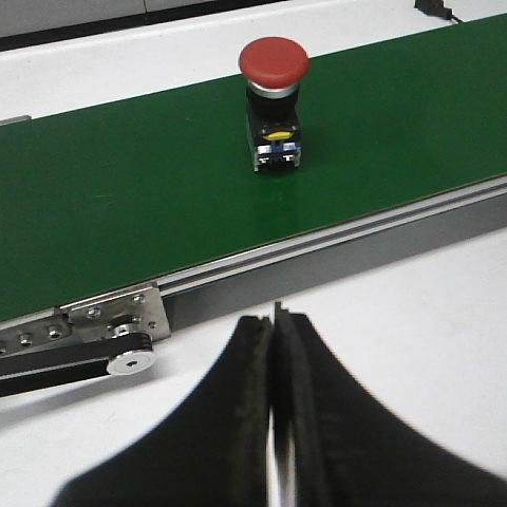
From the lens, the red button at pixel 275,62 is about 27.2 centimeters away.
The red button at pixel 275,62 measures 3.7 centimeters across.
